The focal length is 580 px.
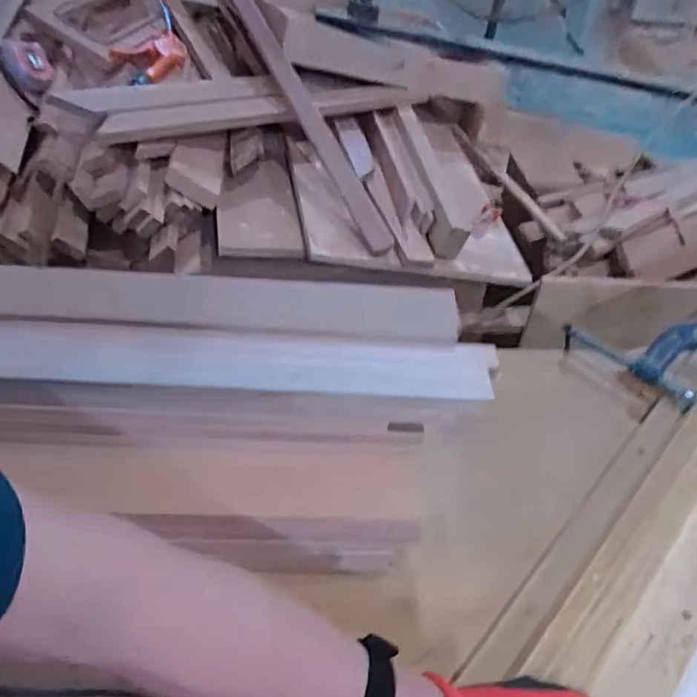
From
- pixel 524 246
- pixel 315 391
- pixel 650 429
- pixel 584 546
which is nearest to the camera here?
pixel 315 391

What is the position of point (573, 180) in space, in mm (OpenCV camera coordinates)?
(588, -422, 1623)

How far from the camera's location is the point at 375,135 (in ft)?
3.830

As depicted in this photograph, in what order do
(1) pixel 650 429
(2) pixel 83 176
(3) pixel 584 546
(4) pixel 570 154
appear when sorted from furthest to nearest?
(4) pixel 570 154, (2) pixel 83 176, (1) pixel 650 429, (3) pixel 584 546

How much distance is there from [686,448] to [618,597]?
0.656 ft

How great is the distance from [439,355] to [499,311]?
729 millimetres

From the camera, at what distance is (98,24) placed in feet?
3.926

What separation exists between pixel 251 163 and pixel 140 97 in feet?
0.705

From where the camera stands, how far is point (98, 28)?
1202mm

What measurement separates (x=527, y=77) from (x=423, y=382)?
1325mm

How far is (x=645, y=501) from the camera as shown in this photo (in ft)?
1.754

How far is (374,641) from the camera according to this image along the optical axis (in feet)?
1.089

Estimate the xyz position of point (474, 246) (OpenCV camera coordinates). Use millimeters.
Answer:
(236, -182, 1140)

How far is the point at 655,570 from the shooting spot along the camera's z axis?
0.493m

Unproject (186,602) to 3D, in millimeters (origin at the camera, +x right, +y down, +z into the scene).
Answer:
(-79, 125, 262)

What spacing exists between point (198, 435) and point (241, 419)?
0.040 meters

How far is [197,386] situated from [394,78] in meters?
1.068

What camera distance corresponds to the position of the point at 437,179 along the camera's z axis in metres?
1.336

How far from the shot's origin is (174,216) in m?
0.959

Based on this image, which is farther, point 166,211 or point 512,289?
point 512,289

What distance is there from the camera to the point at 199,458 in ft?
1.520

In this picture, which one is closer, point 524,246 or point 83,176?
point 83,176

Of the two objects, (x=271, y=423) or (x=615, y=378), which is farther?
(x=615, y=378)
